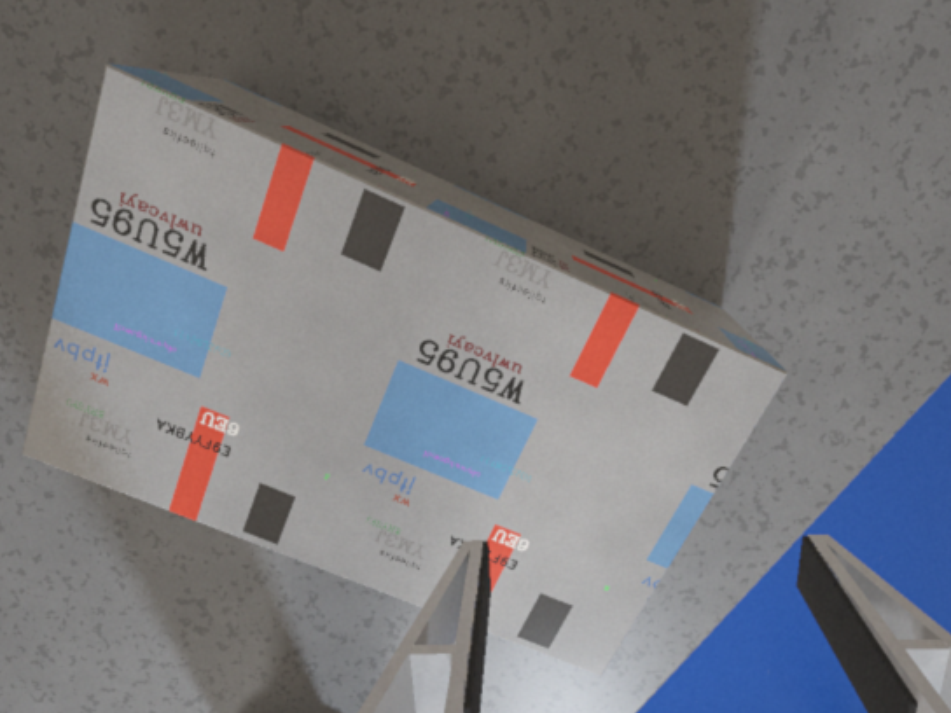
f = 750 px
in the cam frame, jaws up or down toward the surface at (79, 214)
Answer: The gripper should go up.
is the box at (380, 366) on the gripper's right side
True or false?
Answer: false
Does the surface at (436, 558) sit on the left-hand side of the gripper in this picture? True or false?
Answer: true
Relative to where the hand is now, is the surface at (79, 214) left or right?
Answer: Left, judging by the image.
